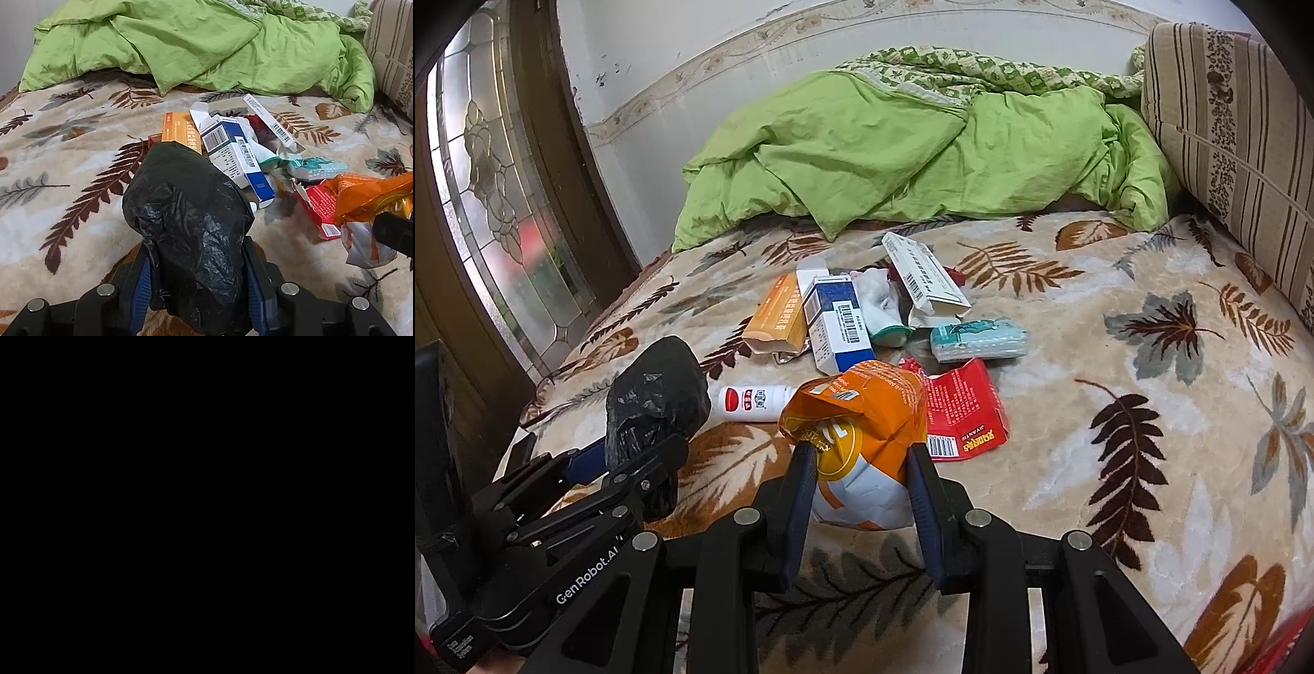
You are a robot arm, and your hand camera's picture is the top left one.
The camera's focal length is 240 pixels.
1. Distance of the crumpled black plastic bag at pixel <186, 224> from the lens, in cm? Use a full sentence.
The crumpled black plastic bag at pixel <186, 224> appears at a camera distance of 9.6 centimetres.
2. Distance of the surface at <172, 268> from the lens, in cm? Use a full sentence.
The surface at <172, 268> appears at a camera distance of 9.3 centimetres.
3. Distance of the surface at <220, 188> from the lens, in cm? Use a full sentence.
The surface at <220, 188> appears at a camera distance of 11.4 centimetres.
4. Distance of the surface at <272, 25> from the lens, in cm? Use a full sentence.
The surface at <272, 25> appears at a camera distance of 61.7 centimetres.
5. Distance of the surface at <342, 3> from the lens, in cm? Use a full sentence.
The surface at <342, 3> appears at a camera distance of 80.2 centimetres.
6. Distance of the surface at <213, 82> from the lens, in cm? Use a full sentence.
The surface at <213, 82> appears at a camera distance of 58.2 centimetres.
